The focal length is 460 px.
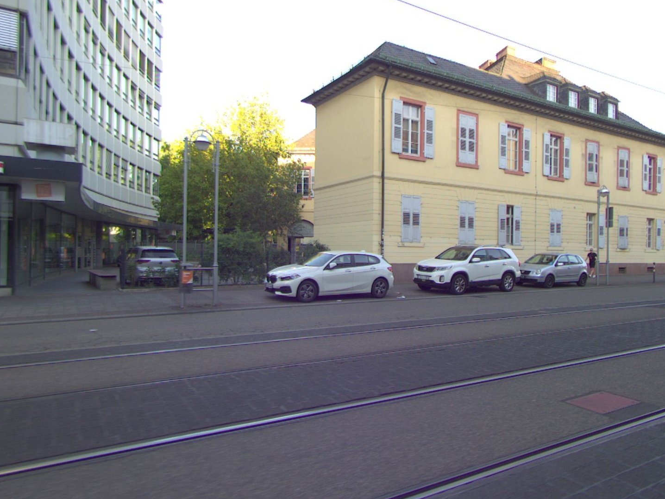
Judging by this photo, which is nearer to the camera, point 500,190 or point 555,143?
point 500,190

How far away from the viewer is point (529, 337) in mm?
7267

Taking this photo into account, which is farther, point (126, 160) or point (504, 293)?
point (126, 160)

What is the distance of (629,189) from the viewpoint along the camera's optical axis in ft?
99.0

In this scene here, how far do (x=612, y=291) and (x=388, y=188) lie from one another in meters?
9.33

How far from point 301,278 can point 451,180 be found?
37.6 ft

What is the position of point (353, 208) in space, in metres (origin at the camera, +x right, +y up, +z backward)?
(0.94, 1.79, -20.56)

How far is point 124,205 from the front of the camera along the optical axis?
36155mm

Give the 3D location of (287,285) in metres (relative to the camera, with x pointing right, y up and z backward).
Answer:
(-1.31, -0.99, -13.16)

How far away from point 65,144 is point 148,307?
5.36 metres

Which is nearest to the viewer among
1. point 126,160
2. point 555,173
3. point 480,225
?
point 480,225

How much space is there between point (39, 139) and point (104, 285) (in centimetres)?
517

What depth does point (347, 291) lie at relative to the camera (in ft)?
50.5

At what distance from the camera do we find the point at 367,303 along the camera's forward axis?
1256cm

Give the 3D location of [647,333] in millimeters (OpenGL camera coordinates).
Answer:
(5226, -1342, -7669)

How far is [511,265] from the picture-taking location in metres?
18.0

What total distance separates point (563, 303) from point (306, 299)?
6.96 metres

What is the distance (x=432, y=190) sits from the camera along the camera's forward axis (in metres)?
21.3

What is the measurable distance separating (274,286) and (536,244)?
1763 centimetres

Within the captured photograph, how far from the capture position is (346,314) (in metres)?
10.5

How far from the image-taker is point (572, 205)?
26.9 meters

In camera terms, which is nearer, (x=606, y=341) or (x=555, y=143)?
(x=606, y=341)

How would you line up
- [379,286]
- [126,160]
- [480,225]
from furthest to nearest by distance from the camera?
[126,160]
[480,225]
[379,286]
